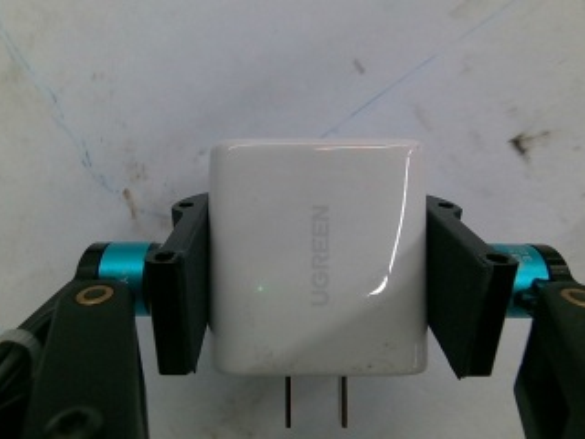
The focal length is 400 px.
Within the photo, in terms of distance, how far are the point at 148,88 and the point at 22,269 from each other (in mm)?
71

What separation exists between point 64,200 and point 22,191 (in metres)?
0.01

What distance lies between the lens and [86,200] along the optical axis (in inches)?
4.90

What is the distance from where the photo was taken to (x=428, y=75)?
134mm

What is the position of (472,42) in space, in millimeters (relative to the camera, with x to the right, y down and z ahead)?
(61, -60, 136)

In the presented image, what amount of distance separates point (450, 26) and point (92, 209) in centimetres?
13.4

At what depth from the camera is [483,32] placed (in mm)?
136

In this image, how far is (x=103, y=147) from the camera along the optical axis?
0.13 meters

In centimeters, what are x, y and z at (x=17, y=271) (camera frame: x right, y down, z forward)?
(-8.7, 1.6, 12.1)

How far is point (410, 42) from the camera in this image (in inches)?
5.31

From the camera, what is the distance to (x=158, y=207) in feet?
0.41

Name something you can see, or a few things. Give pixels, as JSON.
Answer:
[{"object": "white UGREEN charger", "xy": [315, 256]}]

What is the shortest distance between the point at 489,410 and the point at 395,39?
121 mm

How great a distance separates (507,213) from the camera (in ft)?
0.42

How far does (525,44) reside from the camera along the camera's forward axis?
0.14 meters
